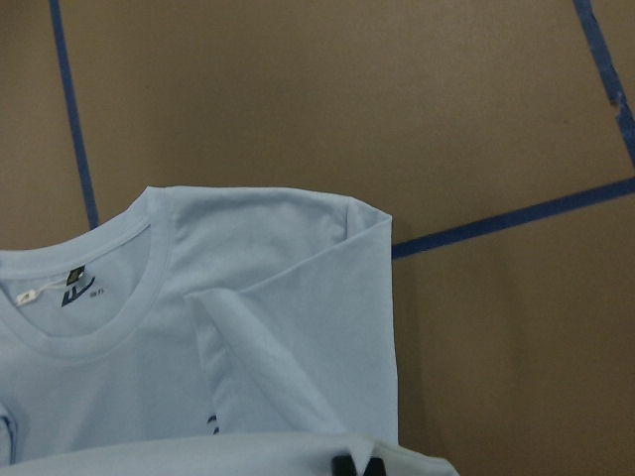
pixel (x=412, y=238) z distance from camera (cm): 31.9
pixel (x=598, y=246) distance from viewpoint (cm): 29.1
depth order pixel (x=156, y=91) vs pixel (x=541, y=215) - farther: pixel (x=156, y=91)
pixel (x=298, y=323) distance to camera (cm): 32.7
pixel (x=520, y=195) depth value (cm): 30.4
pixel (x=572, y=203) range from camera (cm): 29.6
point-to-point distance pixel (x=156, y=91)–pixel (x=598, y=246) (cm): 34.7
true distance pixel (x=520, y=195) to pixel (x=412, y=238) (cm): 7.6
